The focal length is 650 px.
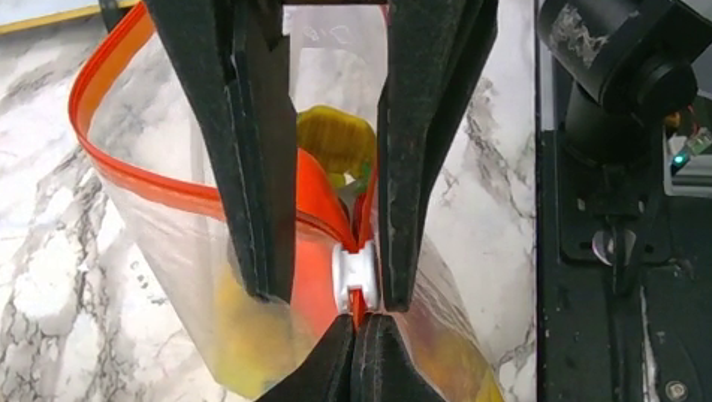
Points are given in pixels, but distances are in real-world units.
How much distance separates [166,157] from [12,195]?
11.9 cm

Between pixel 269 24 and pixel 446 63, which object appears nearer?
pixel 446 63

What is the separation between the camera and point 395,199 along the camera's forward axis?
0.126 metres

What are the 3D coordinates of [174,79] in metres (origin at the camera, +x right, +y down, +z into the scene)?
(-0.148, -0.098, 0.548)

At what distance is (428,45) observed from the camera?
11.4cm

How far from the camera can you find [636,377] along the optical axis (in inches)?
14.38

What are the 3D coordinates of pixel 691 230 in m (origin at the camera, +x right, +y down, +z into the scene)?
(0.219, 0.020, 0.409)

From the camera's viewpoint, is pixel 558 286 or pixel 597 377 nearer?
pixel 597 377

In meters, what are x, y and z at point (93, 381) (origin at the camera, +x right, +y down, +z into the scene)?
(-0.165, 0.115, 0.410)

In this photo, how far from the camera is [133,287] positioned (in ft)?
1.455

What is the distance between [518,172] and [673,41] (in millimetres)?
145

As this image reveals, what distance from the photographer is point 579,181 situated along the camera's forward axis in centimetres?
43.6

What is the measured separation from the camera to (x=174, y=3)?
0.384 feet

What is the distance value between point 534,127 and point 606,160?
65mm

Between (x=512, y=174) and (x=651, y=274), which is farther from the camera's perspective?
(x=512, y=174)

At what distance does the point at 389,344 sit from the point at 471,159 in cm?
36.2

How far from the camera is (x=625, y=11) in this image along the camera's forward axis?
33.6 cm

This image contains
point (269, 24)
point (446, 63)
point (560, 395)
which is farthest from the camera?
point (560, 395)

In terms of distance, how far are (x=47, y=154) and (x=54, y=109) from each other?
0.151ft

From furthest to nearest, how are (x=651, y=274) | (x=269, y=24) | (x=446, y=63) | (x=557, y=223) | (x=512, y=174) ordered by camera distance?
(x=512, y=174)
(x=557, y=223)
(x=651, y=274)
(x=269, y=24)
(x=446, y=63)

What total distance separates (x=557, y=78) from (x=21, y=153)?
42.0 centimetres

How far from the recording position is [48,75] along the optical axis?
1.871 ft

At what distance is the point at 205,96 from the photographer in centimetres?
12.4
